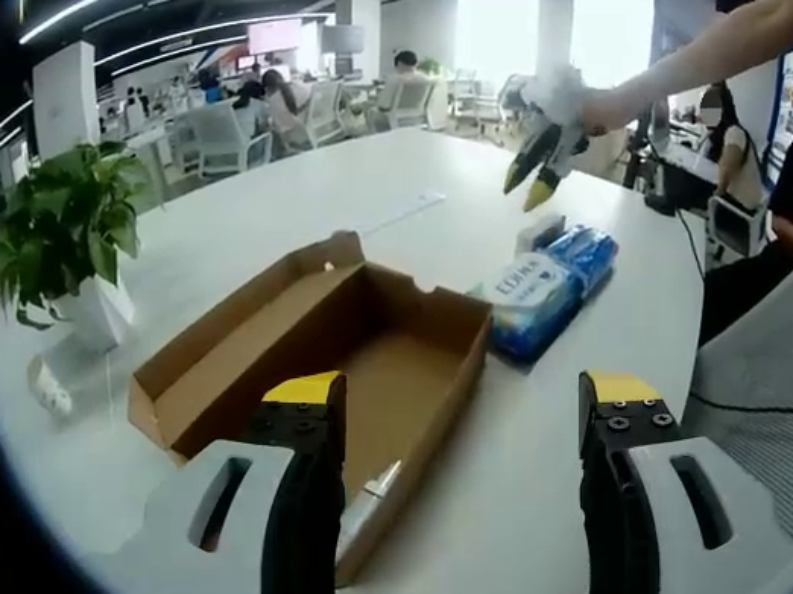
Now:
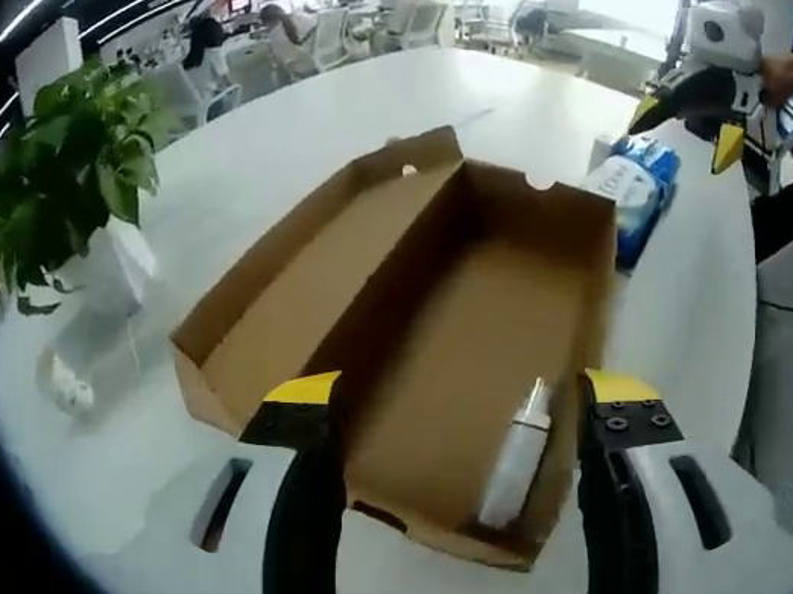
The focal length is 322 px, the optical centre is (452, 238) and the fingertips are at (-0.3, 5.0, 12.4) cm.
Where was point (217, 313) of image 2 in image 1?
[170, 364]
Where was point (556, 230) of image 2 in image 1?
[439, 329]
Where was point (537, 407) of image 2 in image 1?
[388, 482]
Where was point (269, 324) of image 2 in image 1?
[202, 379]
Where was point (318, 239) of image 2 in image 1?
[257, 315]
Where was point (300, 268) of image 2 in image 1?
[236, 337]
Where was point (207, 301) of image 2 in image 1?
[162, 354]
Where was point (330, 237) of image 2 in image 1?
[261, 318]
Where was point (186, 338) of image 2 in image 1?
[145, 377]
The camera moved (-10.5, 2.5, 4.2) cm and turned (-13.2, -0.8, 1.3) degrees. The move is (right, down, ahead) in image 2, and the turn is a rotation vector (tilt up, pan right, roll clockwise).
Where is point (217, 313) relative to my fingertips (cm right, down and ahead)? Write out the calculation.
In image 1: (170, 364)
Lens distortion: too large to triangulate
Depth ≈ 22.7 cm
Right of the camera ≈ -21.1 cm
Down from the camera ≈ 6.8 cm
From the fingertips = (right, down, depth) − fingertips = (-21.1, 6.8, 22.7) − (-0.3, 5.0, 12.4) = (-20.8, 1.8, 10.3) cm
Would closing now pinch that exact spot? no
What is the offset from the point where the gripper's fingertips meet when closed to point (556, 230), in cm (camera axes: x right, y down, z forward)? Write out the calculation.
In image 1: (439, 329)
Lens distortion: small
With the camera's turn undone = (439, 329) rotated by (13.2, 0.8, -1.3) degrees = (445, 253)
Shift in x = 445 − 556 = -111 px
Pixels from centre = 445 − 452 = -7 px
Depth = (focal length × move right − pixels from centre × move ahead) ÷ shift = (322 × (-10.5) − (-7) × 4.2) ÷ (-111) = (-3381 − (-29.4)) ÷ (-111) = -3351.6 ÷ (-111) = 30.2 cm
Right of the camera ≈ 10.1 cm
Down from the camera ≈ -0.8 cm
From the fingertips = (right, down, depth) − fingertips = (10.1, -0.8, 30.2) − (-0.3, 5.0, 12.4) = (10.4, -5.8, 17.8) cm
Would closing now pinch that exact spot? no
